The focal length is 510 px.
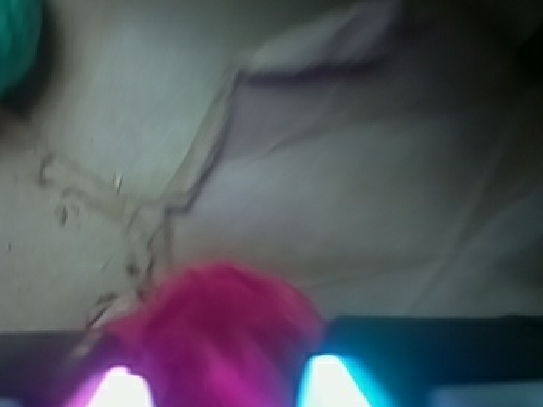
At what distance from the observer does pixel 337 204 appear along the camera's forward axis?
105mm

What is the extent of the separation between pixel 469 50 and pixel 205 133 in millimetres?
55

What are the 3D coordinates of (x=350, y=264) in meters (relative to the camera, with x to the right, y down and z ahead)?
(0.016, 0.012, 0.106)

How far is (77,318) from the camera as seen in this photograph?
102mm

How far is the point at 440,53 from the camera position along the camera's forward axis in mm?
104

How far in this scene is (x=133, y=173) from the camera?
0.338 feet

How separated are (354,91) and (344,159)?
1.3 cm

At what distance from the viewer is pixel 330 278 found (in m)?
0.10

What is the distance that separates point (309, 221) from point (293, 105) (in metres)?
0.02

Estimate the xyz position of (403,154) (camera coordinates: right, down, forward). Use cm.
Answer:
(2.6, -1.0, 10.6)

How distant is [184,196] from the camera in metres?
0.10

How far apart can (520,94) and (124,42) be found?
0.08 meters

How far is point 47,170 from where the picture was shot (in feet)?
0.33

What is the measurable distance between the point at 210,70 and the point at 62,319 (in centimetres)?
6.1

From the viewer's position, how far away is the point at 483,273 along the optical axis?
10.5cm

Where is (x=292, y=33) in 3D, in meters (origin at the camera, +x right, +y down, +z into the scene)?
(0.005, -0.035, 0.106)

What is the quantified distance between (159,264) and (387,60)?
6.1 centimetres

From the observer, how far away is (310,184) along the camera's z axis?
10.5cm
